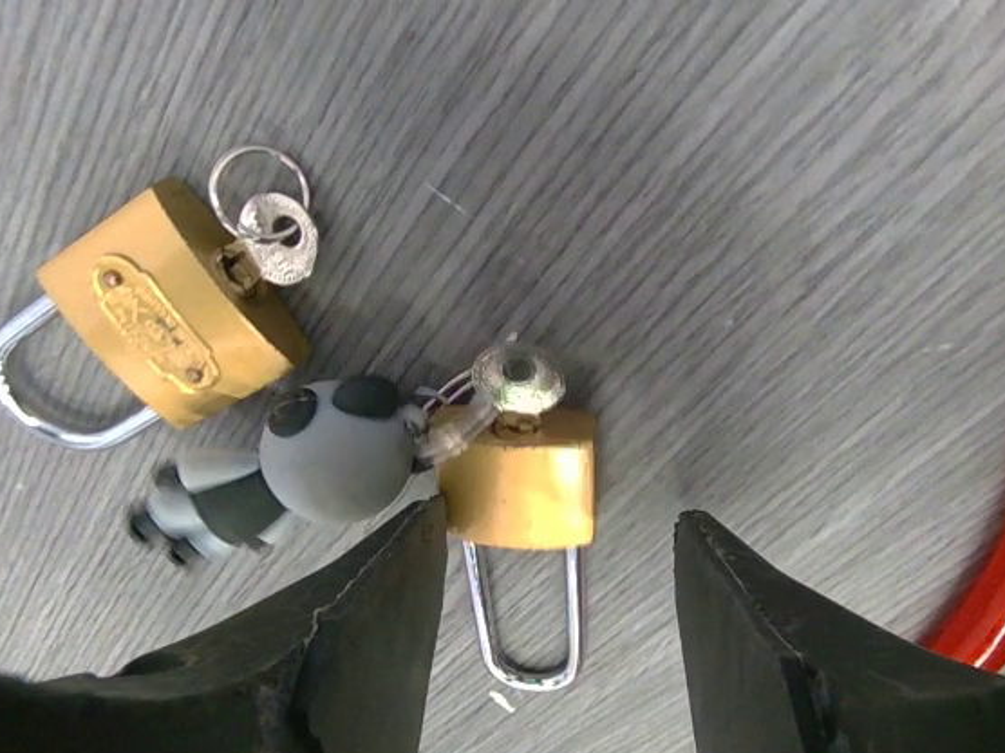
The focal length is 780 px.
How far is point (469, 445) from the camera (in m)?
0.141
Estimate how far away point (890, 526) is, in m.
0.153
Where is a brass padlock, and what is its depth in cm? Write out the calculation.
Location: (161, 297)
Endpoints: (102, 223), (211, 414)
Apparent span = sqrt((211 - 102)**2 + (414 - 223)**2) = 220 px
Real span ~ 3.7 cm
Depth = focal length * real span / apparent span = 780 * 3.7 / 220 = 13.1 cm
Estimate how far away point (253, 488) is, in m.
0.140
